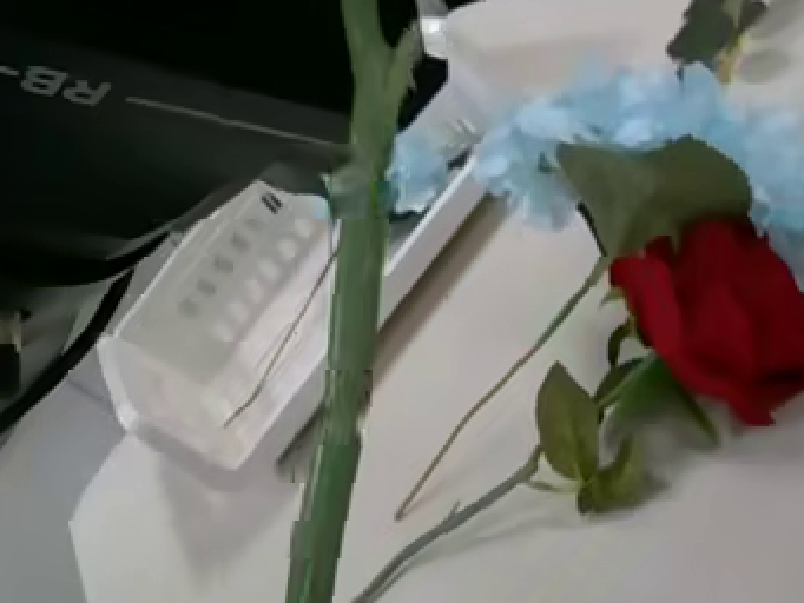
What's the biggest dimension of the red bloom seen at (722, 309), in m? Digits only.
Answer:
0.08
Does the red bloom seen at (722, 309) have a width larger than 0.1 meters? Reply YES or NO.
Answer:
NO
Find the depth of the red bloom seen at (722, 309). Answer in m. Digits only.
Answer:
0.35
